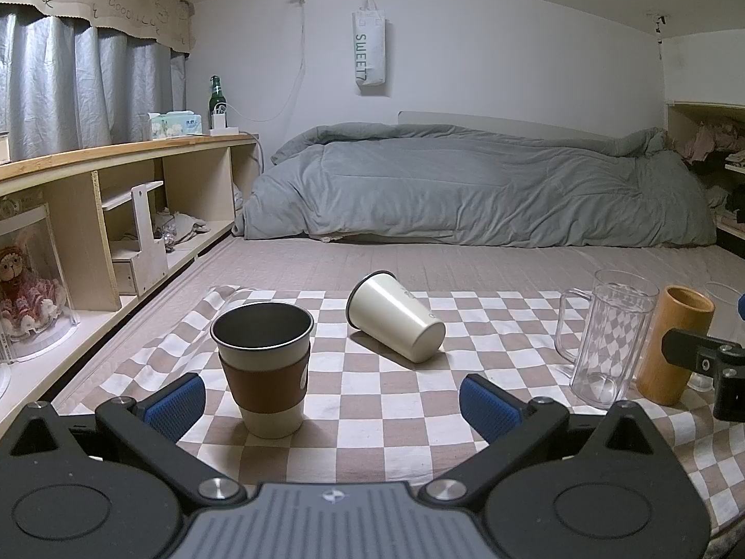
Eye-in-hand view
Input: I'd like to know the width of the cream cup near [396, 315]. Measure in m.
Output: 0.066 m
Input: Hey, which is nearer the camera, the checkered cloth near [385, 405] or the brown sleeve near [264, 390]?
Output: the brown sleeve
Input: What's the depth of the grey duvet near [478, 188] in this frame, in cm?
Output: 113.1 cm
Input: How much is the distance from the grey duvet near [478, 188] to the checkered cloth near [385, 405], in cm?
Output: 96.8 cm
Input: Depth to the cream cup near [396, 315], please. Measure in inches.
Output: 16.9 in
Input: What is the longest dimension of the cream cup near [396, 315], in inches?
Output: 4.9 in
